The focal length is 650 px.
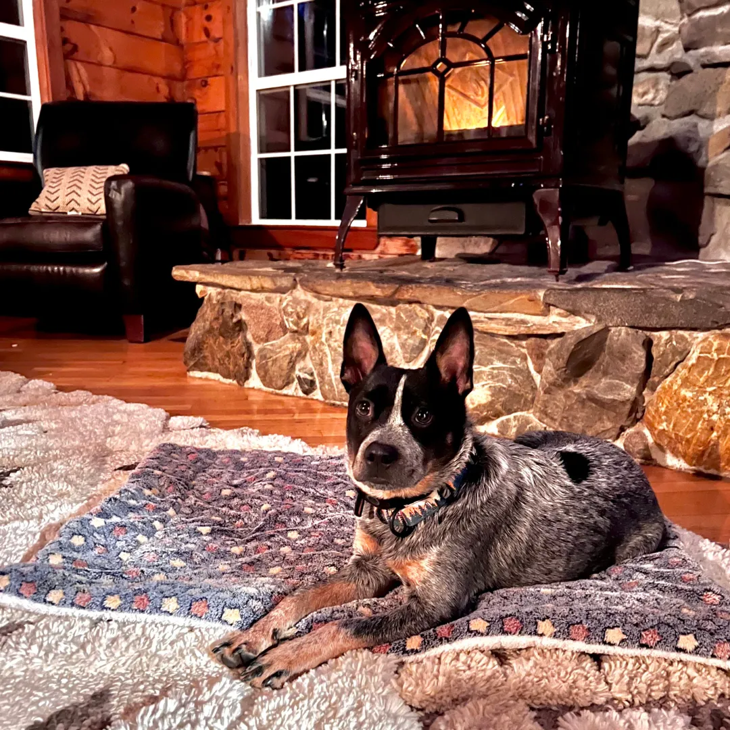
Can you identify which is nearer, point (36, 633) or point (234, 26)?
point (36, 633)

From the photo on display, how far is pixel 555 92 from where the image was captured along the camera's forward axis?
234 centimetres

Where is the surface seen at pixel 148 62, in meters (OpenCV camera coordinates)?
(-1.70, -2.38, 5.13)

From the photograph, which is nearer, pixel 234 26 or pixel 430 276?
pixel 430 276

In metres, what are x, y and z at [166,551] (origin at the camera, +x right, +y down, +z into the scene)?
(-0.47, 0.45, 1.56)

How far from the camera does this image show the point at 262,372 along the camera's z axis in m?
3.13

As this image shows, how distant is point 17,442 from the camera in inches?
90.7

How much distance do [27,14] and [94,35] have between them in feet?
1.47

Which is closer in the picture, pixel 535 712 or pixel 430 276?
pixel 535 712

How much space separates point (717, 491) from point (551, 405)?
0.58 m

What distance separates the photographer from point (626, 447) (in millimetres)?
2248

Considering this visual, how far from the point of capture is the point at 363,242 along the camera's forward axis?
4.41 metres

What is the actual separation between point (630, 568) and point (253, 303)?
213 centimetres

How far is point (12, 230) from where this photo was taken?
3.82 m

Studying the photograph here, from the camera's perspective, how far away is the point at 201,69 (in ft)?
17.0

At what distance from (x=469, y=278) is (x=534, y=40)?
2.92 ft

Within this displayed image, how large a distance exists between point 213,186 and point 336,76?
1268 millimetres

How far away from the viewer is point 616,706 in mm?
1087

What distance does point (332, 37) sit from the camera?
462cm

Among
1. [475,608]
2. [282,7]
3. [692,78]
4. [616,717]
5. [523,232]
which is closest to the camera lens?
[616,717]

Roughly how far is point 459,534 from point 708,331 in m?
1.27

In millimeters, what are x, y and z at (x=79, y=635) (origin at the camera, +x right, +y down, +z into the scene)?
(-542, 513, 1237)

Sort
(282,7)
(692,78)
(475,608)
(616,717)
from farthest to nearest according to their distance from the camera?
(282,7)
(692,78)
(475,608)
(616,717)
